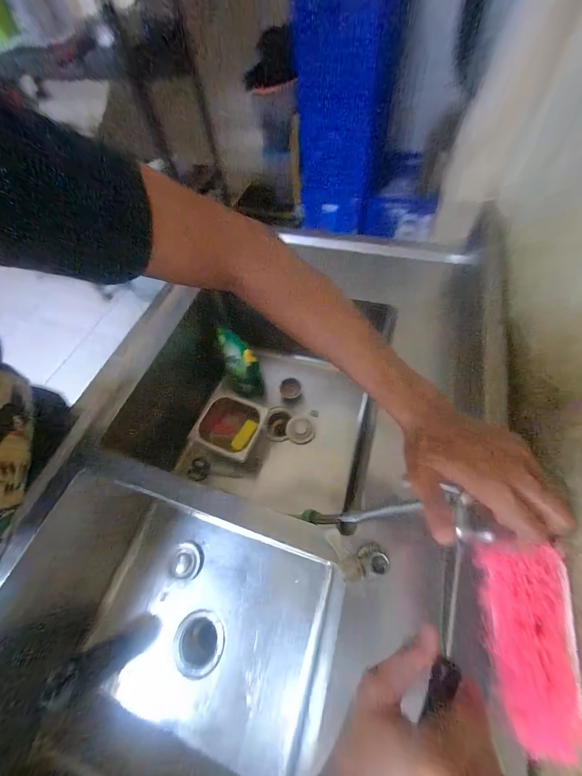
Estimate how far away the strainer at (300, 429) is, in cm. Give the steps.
Endpoints: (285, 431), (315, 431)
Actual size ≈ 8.9 cm
Size in pixels = 315 - 285 = 30 px
Focal length ≈ 270 px
Depth = focal length · actual size / size in pixels = 270 · 8.9 / 30 = 80.1 cm
